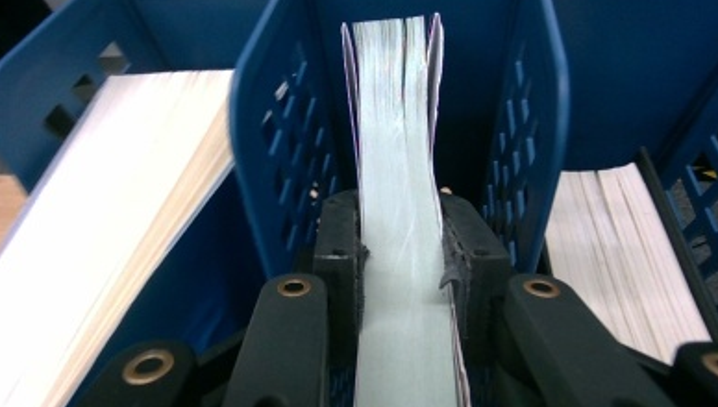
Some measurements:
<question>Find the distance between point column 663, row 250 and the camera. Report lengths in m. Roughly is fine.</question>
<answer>It's roughly 0.13 metres from the lens.</answer>
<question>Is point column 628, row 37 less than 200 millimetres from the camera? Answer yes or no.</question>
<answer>yes</answer>
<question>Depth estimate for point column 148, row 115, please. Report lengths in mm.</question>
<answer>About 148 millimetres.</answer>
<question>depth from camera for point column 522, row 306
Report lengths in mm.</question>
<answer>Somewhere near 66 millimetres.</answer>
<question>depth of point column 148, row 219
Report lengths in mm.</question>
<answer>The depth is 120 millimetres.</answer>
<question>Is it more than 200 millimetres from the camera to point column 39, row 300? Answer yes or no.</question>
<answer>no</answer>
